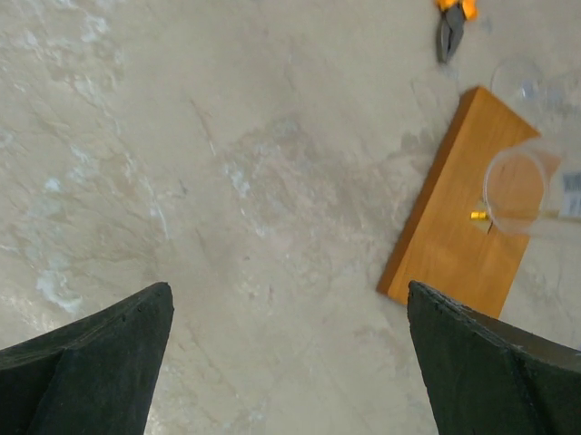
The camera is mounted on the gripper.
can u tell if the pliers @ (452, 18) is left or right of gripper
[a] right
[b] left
a
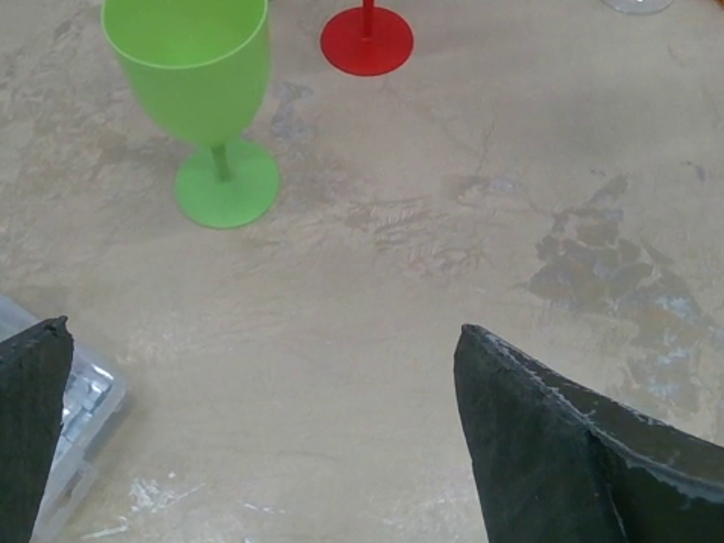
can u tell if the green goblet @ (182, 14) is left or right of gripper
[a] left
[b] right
a
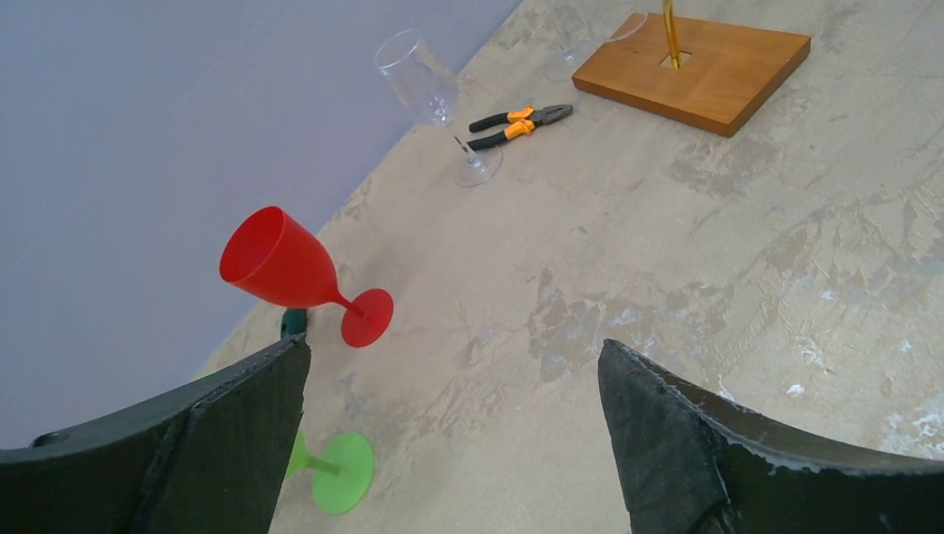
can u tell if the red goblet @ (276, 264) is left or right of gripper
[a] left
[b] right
a
